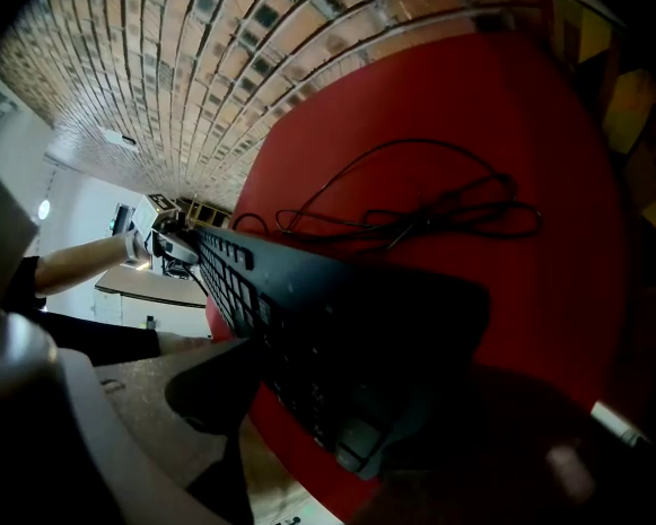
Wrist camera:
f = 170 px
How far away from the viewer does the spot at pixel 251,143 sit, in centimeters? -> 56.3cm
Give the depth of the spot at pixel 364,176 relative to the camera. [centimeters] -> 15.7cm
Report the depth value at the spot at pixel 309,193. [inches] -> 8.2in
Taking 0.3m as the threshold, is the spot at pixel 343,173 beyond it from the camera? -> No
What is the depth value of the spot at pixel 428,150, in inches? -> 4.7in
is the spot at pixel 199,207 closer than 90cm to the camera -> No
